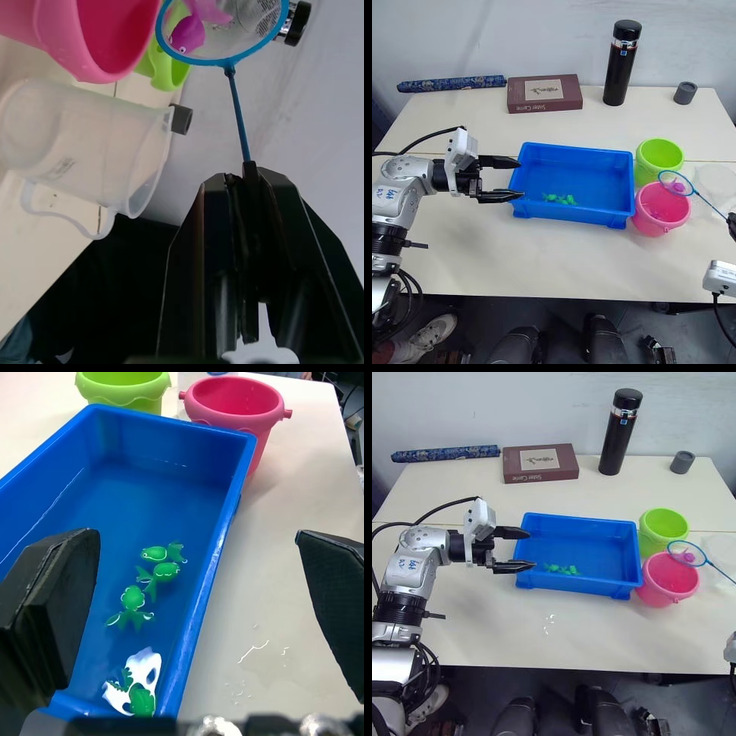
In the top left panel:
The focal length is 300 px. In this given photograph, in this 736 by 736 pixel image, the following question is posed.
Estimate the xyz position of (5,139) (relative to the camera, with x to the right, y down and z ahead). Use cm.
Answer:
(-13.6, -3.3, 23.7)

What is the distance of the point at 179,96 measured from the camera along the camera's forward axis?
703 millimetres

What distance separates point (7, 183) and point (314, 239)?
0.893 ft

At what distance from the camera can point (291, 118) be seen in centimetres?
67.8

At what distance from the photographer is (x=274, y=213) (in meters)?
0.065

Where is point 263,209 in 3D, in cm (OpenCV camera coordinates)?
(2.0, 0.7, 7.0)

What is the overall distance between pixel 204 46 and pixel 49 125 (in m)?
0.140

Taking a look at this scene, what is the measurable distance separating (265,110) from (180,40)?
22.15 inches

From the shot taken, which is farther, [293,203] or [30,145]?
[30,145]

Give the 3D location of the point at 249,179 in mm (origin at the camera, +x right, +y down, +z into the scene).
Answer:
(18, -1, 80)

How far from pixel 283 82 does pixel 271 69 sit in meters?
0.040

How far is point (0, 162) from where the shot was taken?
250mm

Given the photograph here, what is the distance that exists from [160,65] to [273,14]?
14.4cm

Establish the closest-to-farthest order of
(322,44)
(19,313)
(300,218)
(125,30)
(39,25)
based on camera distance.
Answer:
(300,218), (39,25), (125,30), (19,313), (322,44)

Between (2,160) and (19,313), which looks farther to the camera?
(19,313)

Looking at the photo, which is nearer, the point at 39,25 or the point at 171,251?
the point at 171,251

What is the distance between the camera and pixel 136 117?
229 millimetres

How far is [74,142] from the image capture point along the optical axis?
0.237m

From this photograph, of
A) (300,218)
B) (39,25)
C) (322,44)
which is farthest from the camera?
(322,44)

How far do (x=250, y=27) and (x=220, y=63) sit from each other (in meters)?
0.027

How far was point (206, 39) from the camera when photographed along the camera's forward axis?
6.61 inches

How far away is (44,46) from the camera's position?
15.8 cm

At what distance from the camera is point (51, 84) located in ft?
0.797
